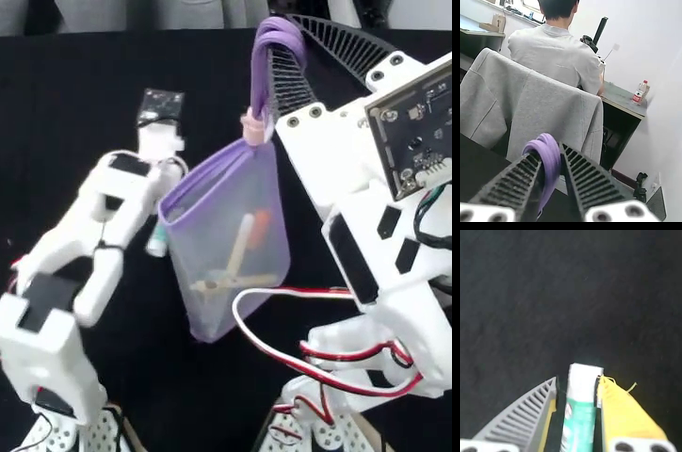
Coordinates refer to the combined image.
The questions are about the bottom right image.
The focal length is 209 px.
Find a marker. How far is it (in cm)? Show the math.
Position in the image: (579, 419)
Endpoints: (565, 407), (595, 411)
Span in pixels = sqrt((595 - 565)^2 + (411 - 407)^2) = 30 px
True span ≈ 1.9 cm
Depth = focal length * true span / span in pixels = 209 * 1.9 / 30 = 13.2 cm
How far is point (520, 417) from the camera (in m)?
0.092
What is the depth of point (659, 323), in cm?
15.9
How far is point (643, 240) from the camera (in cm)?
15.2
